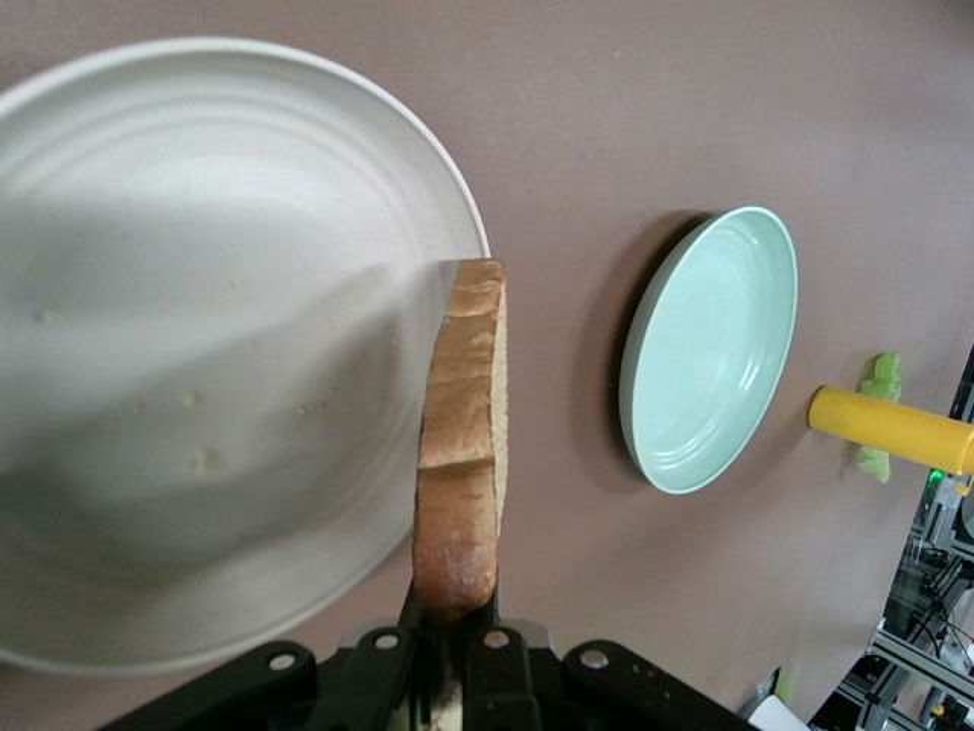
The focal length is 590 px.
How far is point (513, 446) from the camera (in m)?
0.330
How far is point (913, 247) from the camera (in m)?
0.698
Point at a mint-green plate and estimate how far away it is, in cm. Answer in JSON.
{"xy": [712, 351], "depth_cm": 43.8}
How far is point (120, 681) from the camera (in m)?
0.223
